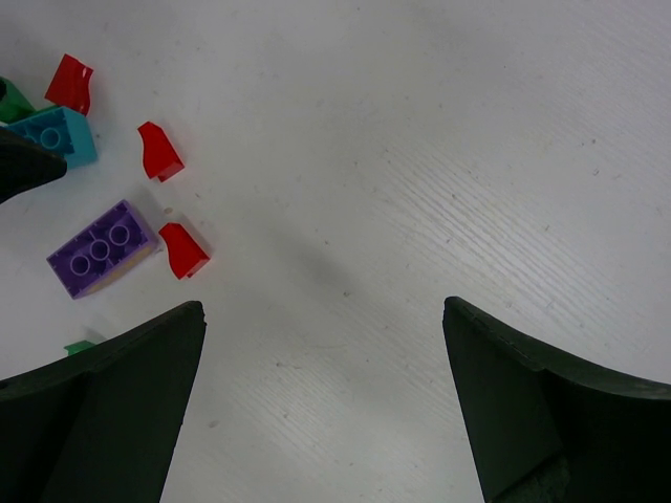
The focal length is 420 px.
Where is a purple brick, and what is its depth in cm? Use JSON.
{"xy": [94, 259], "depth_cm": 25.5}
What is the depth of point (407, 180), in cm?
25.8
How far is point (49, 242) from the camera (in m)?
0.28
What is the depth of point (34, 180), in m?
0.21
